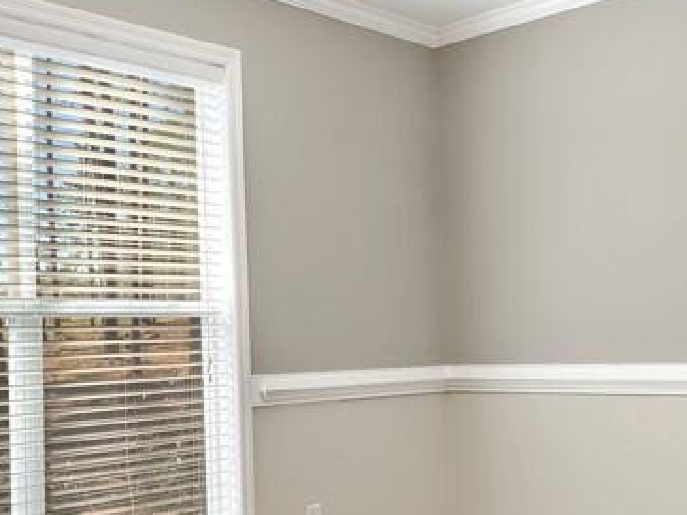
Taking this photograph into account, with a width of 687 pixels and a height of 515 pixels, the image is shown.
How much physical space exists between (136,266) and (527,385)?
5.71ft

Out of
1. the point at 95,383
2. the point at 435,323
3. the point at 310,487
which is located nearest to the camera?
the point at 95,383

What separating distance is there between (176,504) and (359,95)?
5.94 feet

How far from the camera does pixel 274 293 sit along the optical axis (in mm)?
3665

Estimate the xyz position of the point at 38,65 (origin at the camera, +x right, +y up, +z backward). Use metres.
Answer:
(-0.94, 0.59, -3.04)

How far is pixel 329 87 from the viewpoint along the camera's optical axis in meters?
3.99

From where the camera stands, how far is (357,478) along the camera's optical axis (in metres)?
3.92

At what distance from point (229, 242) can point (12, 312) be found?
890 millimetres

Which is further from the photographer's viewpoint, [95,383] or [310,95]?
[310,95]

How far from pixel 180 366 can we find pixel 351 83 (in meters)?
1.42

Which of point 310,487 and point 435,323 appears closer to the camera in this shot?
point 310,487

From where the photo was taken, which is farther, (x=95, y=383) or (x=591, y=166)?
(x=591, y=166)

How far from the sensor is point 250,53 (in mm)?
3670

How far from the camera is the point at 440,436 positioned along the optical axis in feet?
14.3

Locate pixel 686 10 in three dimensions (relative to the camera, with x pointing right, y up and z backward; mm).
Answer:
(1229, 889, -3814)

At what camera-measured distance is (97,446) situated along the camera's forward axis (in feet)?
10.1

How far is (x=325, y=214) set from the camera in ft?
12.8

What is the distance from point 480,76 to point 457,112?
179 mm

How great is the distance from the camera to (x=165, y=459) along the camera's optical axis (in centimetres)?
330

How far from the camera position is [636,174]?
3.91 meters

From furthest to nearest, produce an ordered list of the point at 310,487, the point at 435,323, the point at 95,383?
the point at 435,323 → the point at 310,487 → the point at 95,383

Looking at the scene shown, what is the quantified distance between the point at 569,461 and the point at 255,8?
2.12 meters

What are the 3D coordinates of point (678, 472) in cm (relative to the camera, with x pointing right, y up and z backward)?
(121, -78, -373)
